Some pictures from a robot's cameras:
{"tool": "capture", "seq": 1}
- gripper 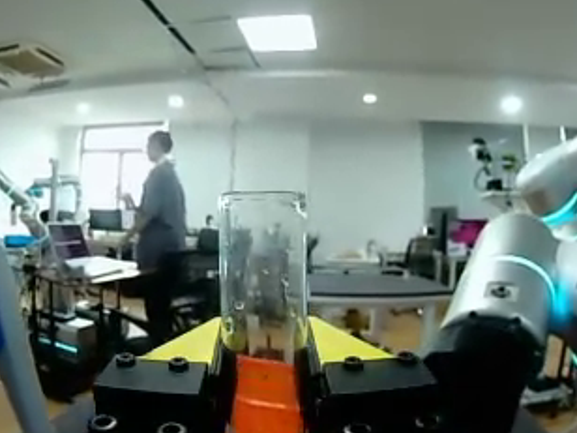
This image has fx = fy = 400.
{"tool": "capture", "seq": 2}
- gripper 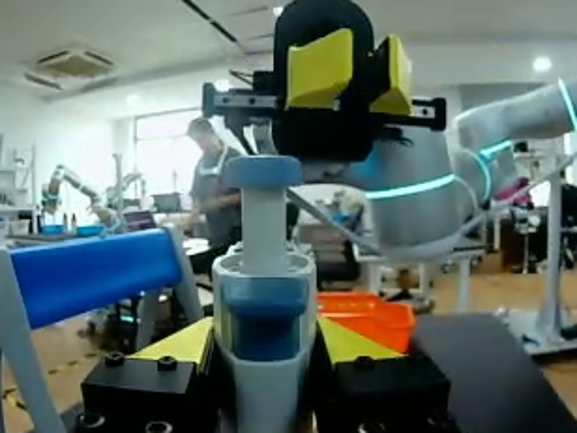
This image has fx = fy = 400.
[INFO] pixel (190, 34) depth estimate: 345cm.
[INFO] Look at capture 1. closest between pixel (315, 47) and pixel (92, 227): Pixel (315, 47).
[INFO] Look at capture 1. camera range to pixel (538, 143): 511cm.
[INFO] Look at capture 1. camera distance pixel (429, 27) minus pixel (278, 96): -164cm.
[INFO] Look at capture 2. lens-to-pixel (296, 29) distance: 24cm.
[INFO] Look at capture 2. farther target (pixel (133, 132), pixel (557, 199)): Pixel (133, 132).
